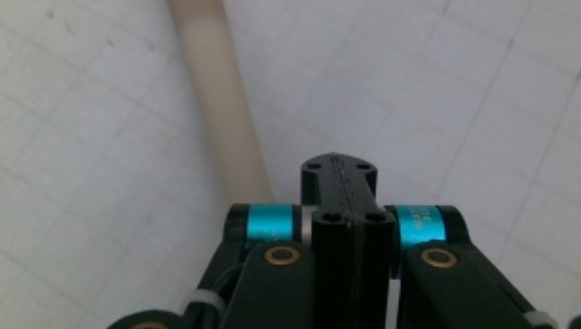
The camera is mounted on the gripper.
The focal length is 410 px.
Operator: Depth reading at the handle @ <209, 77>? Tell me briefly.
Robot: Close to 0.137 m.
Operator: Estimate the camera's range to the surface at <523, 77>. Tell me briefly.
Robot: Roughly 0.133 m.
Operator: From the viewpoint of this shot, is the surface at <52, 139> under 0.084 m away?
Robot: nope
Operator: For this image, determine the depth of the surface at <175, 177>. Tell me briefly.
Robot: About 0.128 m.
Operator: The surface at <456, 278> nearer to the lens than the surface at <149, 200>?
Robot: yep
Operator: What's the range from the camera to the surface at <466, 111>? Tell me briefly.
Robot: 0.131 m or so.
